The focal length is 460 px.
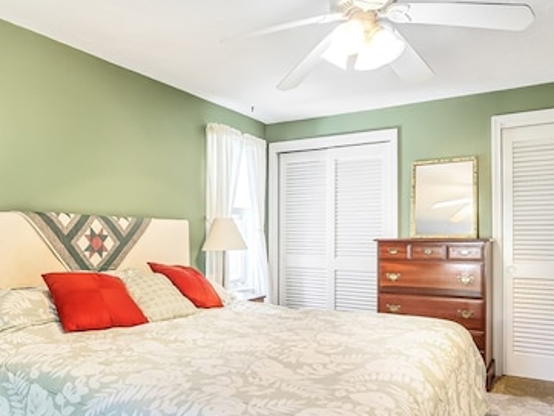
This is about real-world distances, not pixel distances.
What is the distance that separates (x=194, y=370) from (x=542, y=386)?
3.52 metres

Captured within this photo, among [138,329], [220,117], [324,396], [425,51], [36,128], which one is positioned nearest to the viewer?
[324,396]

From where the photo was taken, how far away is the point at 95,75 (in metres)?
3.27

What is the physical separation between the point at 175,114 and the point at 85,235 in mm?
1529

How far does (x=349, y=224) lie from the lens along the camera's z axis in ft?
16.4

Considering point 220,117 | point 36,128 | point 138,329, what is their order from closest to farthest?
point 138,329
point 36,128
point 220,117

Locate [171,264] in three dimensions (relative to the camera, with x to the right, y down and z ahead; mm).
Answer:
(-844, 451, 3539)

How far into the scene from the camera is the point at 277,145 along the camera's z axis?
5.39m

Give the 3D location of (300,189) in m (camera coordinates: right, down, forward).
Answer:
(0.24, -0.20, 5.31)

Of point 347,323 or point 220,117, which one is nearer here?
point 347,323

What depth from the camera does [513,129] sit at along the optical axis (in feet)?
14.3

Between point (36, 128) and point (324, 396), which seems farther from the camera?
point (36, 128)

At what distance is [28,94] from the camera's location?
110 inches

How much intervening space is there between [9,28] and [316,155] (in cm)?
328

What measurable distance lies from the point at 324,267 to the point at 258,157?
1429 millimetres

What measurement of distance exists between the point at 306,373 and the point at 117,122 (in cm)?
258

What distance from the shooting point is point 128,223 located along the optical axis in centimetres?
333

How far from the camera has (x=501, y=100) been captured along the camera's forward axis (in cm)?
439

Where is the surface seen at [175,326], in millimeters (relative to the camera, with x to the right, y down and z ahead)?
(-558, 647, 2432)

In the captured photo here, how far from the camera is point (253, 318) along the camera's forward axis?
271 centimetres

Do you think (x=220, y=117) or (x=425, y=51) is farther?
(x=220, y=117)

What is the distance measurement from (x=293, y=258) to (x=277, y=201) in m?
0.69

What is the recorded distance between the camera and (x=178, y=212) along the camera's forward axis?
4.03m
